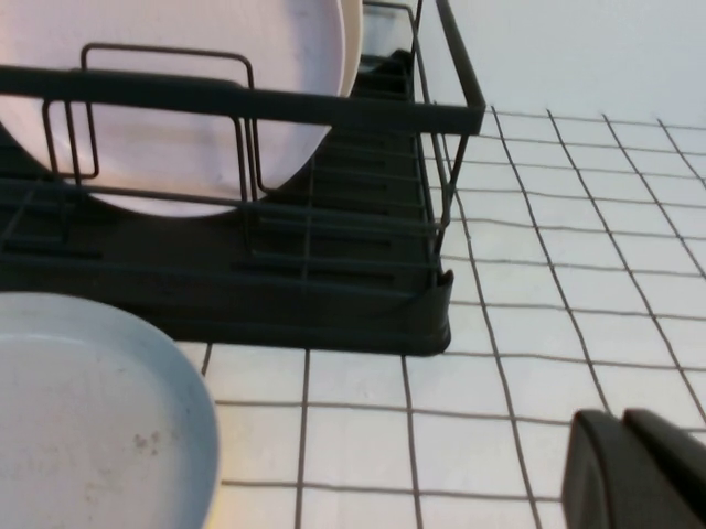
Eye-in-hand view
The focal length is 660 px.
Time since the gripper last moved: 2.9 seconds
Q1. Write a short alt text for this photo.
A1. A black dish rack holding pale plates stands on a white tiled surface, with another pale round dish in front.

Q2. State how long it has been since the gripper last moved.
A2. It has been 2.9 seconds since the gripper last moved.

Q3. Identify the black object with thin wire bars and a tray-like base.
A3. It is a dish rack.

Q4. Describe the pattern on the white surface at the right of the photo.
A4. dark grid lines

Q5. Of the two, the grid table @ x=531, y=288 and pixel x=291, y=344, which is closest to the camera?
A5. pixel x=291, y=344

